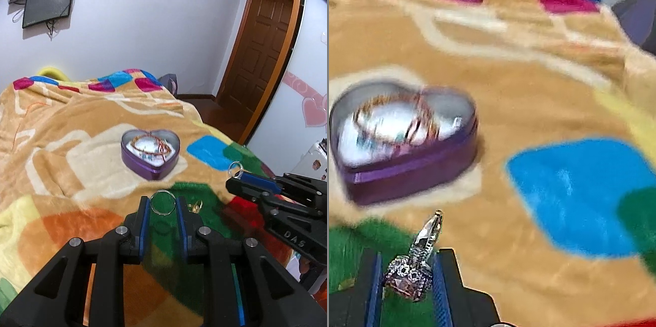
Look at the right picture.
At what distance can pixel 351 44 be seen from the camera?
12.94 inches

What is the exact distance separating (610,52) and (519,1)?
249 millimetres

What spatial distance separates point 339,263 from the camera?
0.18 metres

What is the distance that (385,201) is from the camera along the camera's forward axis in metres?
0.22

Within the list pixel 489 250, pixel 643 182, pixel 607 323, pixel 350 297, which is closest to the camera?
pixel 350 297

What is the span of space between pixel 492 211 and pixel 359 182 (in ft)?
0.25

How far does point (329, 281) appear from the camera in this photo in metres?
0.17

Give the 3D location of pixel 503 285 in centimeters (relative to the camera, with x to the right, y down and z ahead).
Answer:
(0.7, 5.6, 17.0)

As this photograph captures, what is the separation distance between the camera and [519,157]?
0.838 feet

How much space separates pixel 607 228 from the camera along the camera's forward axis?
0.21 metres

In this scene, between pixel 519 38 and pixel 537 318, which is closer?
pixel 537 318

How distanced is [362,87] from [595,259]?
0.650 ft

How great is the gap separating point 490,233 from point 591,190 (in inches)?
2.85

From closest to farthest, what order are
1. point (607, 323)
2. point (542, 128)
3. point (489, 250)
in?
point (607, 323), point (489, 250), point (542, 128)

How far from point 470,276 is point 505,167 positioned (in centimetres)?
9.3

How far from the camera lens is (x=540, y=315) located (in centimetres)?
15.9

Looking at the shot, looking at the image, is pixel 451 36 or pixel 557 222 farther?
pixel 451 36

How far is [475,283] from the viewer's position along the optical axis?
0.17m

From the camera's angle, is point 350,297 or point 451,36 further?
point 451,36

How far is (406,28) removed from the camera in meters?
0.35

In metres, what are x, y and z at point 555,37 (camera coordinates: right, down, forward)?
(0.103, -0.191, 0.557)

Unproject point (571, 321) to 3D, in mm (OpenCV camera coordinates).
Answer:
(38, 69, 158)

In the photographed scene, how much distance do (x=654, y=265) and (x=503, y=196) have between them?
0.323 ft
